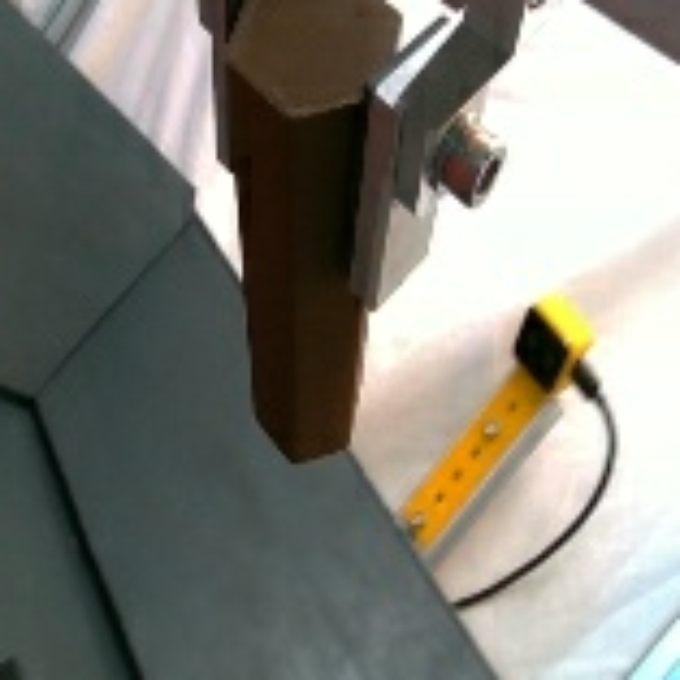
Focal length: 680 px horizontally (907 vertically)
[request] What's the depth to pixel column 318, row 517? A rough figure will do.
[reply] Somewhere near 49 cm.
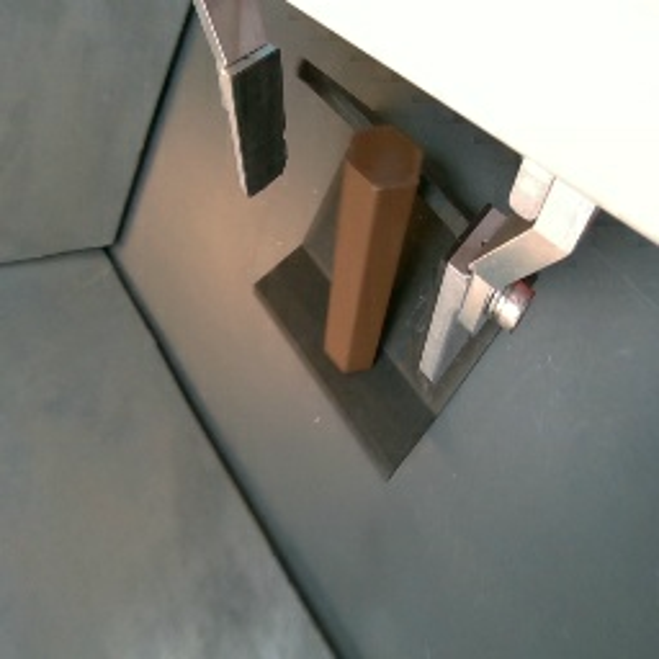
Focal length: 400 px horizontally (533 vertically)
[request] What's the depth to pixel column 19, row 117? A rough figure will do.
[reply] Somewhere near 33 cm.
